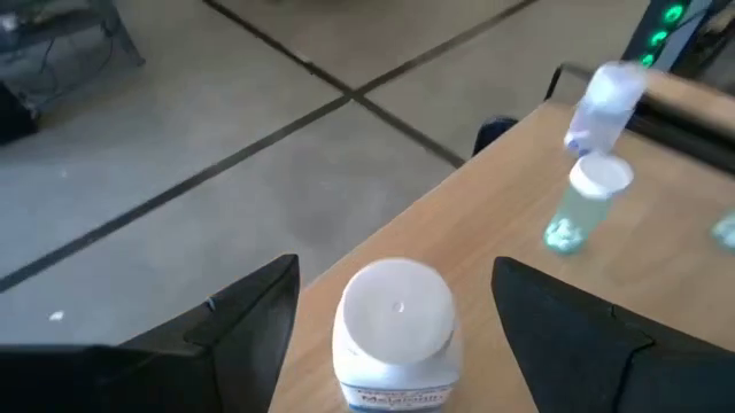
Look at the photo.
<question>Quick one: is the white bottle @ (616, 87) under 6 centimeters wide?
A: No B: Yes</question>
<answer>B</answer>
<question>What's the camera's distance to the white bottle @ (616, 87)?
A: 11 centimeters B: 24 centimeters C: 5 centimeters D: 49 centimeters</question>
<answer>B</answer>
